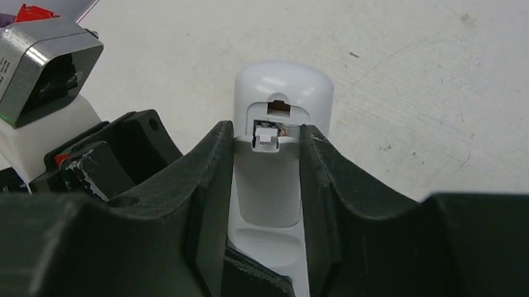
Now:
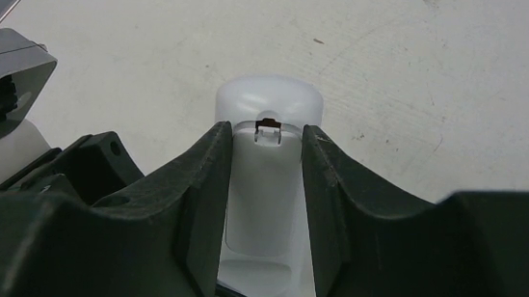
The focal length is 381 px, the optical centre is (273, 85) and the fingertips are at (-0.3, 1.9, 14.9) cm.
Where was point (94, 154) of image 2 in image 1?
[135, 128]
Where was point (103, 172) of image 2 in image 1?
[142, 144]
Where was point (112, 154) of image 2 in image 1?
[150, 129]
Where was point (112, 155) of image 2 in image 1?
[150, 130]
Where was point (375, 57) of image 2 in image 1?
[408, 72]
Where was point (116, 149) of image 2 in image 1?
[154, 125]
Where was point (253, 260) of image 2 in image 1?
[264, 231]
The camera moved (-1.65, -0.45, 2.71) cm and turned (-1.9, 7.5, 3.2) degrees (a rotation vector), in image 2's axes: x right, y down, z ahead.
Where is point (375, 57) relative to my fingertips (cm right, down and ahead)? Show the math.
Match in image 1: (408, 72)
Lens distortion: small
Corrected for the turn = (408, 72) rotated by (1.9, -7.5, -3.2) degrees = (353, 54)
Shift in x = 353 - 375 = -22 px
Pixels from centre = 353 - 273 = 80 px
Depth = (focal length · move right - pixels from centre · move ahead) / shift = (381 · (-1.65) - 80 · 2.71) / (-22) = (-628.65 - 216.8) / (-22) = -845.45 / (-22) = 38.4 cm
Right of the camera = (x - centre x) · depth / focal length = (375 - 273) · 38.4 / 381 = 10.3 cm
Down from the camera = (y - centre y) · depth / focal length = (57 - 85) · 38.4 / 381 = -2.8 cm
Offset = (right, down, depth) - fingertips = (10.3, -2.8, 38.4) - (-0.3, 1.9, 14.9) = (10.6, -4.7, 23.5) cm
If I closed now, would that point be between the fingertips? no
